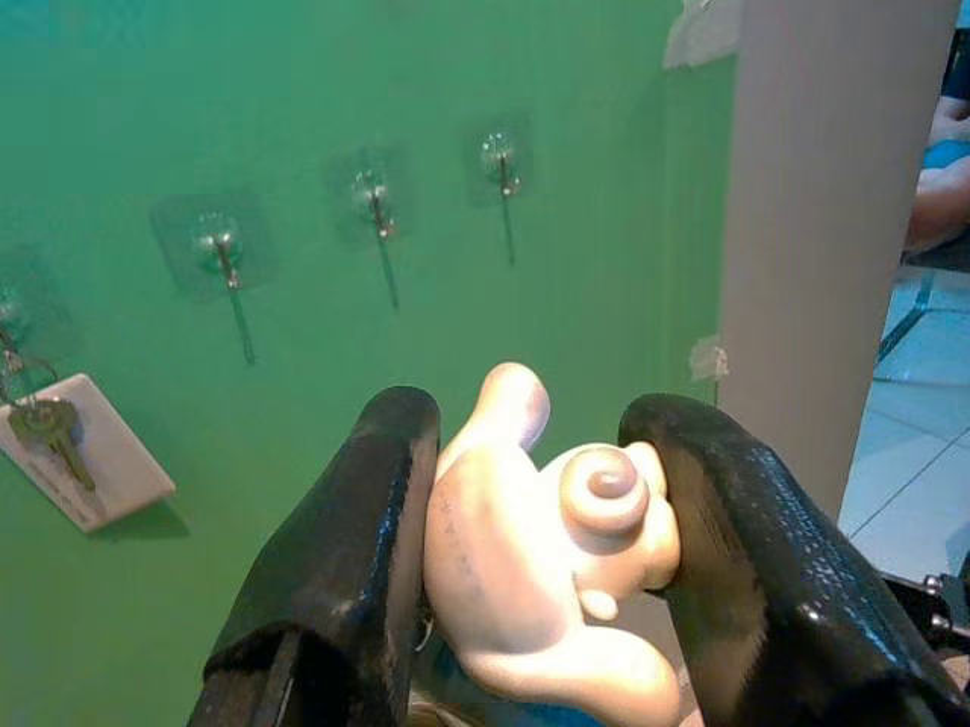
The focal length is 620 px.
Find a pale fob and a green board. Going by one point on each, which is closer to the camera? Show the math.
Pale fob: at (115, 480), depth ≈ 30.8 cm
Green board: at (140, 102), depth ≈ 27.3 cm
Compare the depths: 27.3 < 30.8
Closer: green board
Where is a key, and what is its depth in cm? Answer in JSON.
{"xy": [46, 423], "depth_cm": 28.2}
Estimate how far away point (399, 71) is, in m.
0.336
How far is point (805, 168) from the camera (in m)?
0.601
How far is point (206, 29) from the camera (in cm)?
27.9
